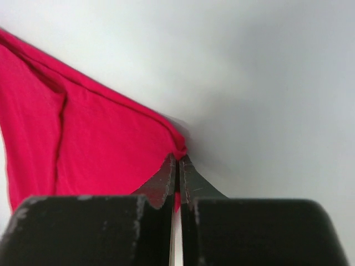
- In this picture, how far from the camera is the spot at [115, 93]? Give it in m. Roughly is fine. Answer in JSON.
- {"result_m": 0.17}
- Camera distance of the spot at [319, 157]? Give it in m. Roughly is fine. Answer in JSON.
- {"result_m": 0.11}
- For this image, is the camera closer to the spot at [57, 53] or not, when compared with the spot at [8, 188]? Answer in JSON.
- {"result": true}
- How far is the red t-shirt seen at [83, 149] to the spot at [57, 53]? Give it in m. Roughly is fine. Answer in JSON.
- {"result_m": 0.10}
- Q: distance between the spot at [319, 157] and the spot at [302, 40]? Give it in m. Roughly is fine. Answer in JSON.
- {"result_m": 0.06}
